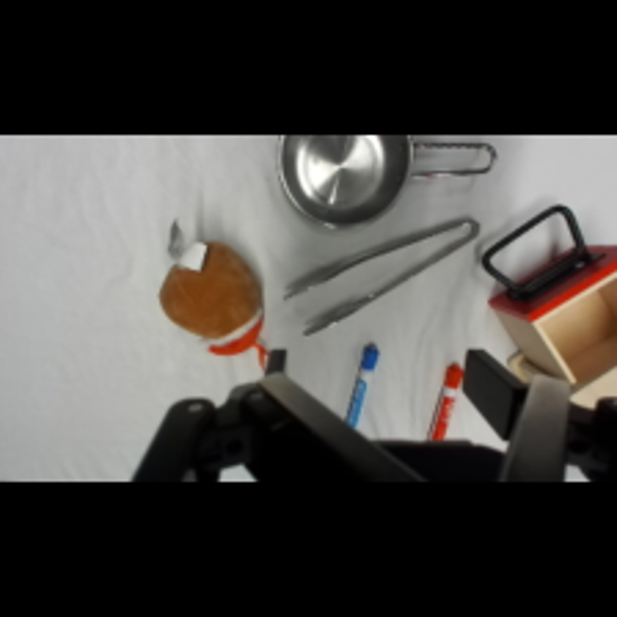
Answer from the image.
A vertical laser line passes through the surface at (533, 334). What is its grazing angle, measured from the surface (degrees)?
3 degrees
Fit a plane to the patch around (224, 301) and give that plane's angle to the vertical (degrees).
64 degrees
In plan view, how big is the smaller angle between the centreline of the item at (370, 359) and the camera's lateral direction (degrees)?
78 degrees
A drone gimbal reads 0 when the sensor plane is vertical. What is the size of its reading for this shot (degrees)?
76 degrees
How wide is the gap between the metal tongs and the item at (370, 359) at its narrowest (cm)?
5 centimeters
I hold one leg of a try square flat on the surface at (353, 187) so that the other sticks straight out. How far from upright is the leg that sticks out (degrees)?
2 degrees
